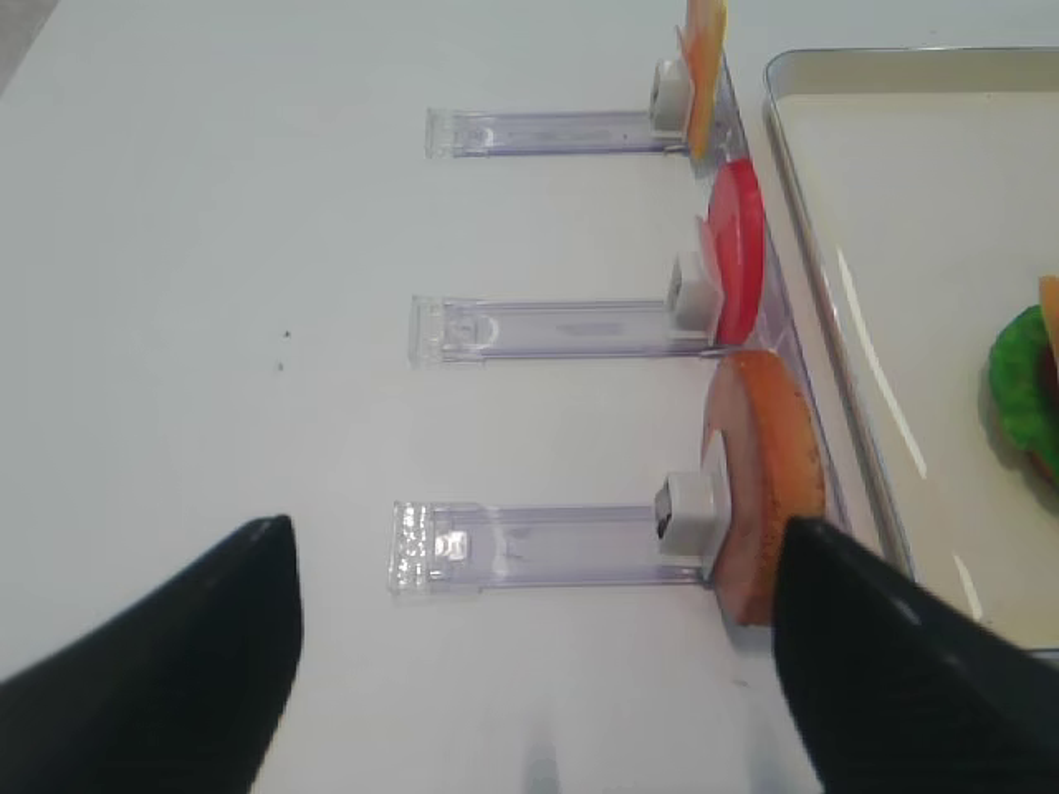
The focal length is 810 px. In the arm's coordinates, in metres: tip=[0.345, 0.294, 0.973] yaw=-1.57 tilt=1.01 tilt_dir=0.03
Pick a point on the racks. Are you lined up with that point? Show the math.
Racks: pixel (546, 546)
Where the gripper would land if it went straight down: (559, 788)
Error right in the image ≈ -0.002 m
Error up in the image ≈ 0.089 m
Image right, in the arm's axes = (cos(yaw), sin(yaw)) = (cos(-1.57), sin(-1.57)) = (0.001, -1.000)
Image up, in the arm's axes = (-sin(yaw), cos(yaw)) = (1.000, 0.001)
Move = error right · image right + error up · image up = -0.002 · (0.001, -1.000) + 0.089 · (1.000, 0.001) = (0.089, 0.002) m
Goal = tip + move = (0.345, 0.294) + (0.089, 0.002) = (0.434, 0.296) m
Length of the move = √(0.089² + 0.002²) = 0.089 m
Lined up (within 0.02 m)? 0.089 ≥ 0.02, so no
